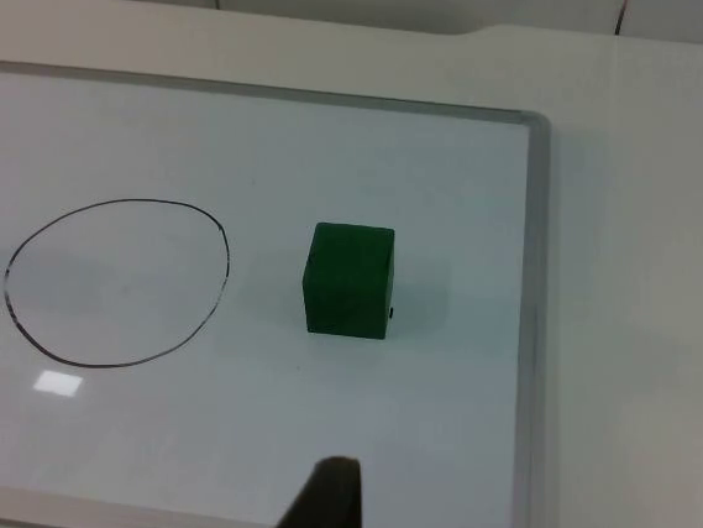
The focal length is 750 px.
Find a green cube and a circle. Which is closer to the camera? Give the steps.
Green cube: at (349, 281), depth ≈ 43.1 cm
Circle: at (119, 281), depth ≈ 49.7 cm
Compare the depths: 43.1 < 49.7
Closer: green cube
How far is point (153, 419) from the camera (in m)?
0.43
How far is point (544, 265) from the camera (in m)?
0.51
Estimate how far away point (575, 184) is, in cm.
56.9
